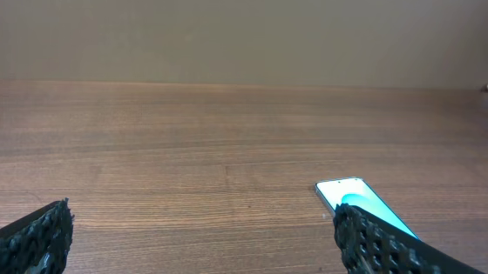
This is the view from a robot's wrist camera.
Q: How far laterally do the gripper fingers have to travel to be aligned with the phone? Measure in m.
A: Right 0.18 m.
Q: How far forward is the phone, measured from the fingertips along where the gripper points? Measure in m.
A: Approximately 0.21 m.
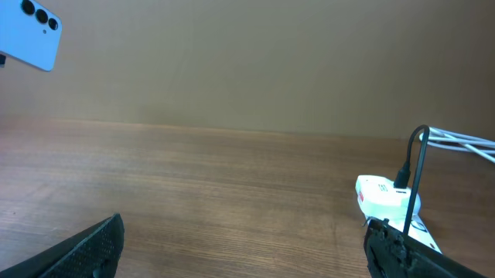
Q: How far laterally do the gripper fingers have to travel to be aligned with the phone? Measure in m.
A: Left 0.20 m.
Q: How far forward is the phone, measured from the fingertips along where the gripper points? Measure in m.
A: Approximately 0.18 m.
